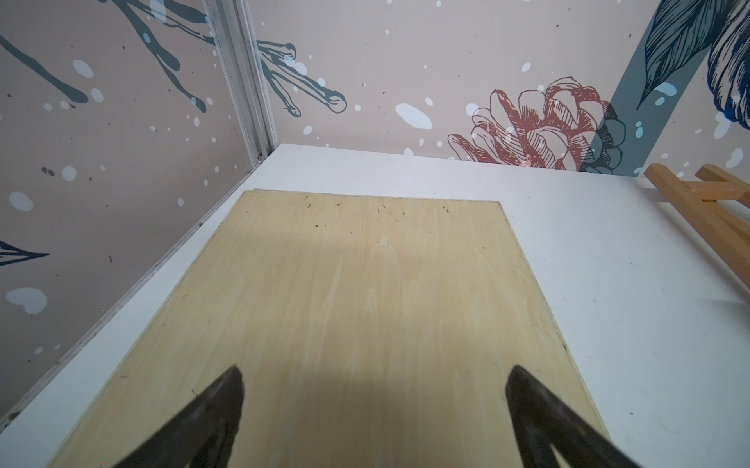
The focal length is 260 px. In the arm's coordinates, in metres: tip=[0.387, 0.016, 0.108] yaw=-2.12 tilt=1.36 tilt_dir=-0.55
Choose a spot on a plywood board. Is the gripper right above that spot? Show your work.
Plywood board: pixel (364, 283)
Where the gripper would land: (371, 446)
Offset right in the picture ≈ -0.006 m
Offset up in the picture ≈ 0.104 m
Picture right, in the arm's axes = (cos(yaw), sin(yaw)) = (cos(-2.12), sin(-2.12)) = (-0.522, -0.853)
Picture up, in the arm's axes = (-sin(yaw), cos(yaw)) = (0.853, -0.522)
Move = offset right * picture right + offset up * picture up = -0.006 * (-0.522, -0.853) + 0.104 * (0.853, -0.522) = (0.092, -0.049) m
New position = tip + move = (0.387, 0.016) + (0.092, -0.049) = (0.479, -0.033) m
Distance to move = sqrt(0.092^2 + (-0.049)^2) = 0.104 m
Lined up (within 0.02 m)? 0.104 >= 0.02, so no
